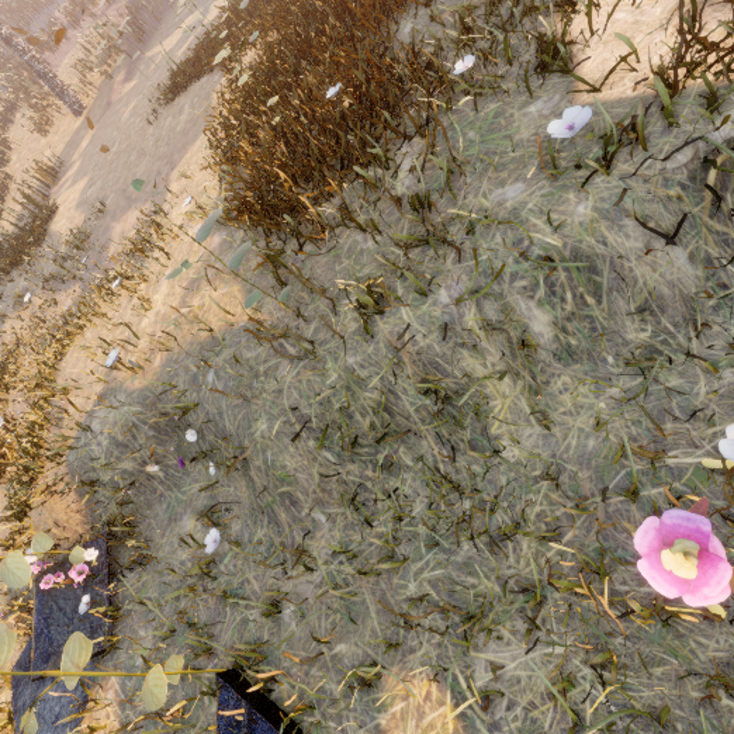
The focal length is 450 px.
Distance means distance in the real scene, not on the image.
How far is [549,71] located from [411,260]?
73.8 inches

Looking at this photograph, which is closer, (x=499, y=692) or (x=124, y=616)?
(x=499, y=692)

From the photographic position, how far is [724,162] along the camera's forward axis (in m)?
2.67

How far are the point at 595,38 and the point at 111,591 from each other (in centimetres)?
710

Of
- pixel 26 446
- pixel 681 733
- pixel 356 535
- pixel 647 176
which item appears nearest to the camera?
pixel 681 733

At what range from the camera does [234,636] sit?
4.23 meters

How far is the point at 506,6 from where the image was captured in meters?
4.43

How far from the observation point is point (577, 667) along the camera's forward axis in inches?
109

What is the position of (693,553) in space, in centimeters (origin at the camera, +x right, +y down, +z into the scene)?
(147, 83, 212)

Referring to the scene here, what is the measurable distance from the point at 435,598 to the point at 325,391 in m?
1.70

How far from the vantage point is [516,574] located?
2.94m

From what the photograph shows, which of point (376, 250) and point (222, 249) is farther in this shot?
point (222, 249)

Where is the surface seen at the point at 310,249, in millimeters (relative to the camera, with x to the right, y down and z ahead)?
(-580, -1194, 4467)

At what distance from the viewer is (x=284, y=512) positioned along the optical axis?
4183 mm

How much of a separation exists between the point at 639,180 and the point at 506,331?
120 cm

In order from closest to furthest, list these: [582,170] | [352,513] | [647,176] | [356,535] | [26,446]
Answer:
[647,176] → [582,170] → [356,535] → [352,513] → [26,446]

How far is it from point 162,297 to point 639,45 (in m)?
5.84

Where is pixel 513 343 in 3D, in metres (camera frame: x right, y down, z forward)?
(1.06, -0.18, 3.28)

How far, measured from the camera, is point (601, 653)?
2731 millimetres

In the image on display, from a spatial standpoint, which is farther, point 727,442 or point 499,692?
point 499,692

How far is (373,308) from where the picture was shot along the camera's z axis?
350cm

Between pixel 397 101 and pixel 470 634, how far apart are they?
15.3ft

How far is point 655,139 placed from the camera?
2763mm
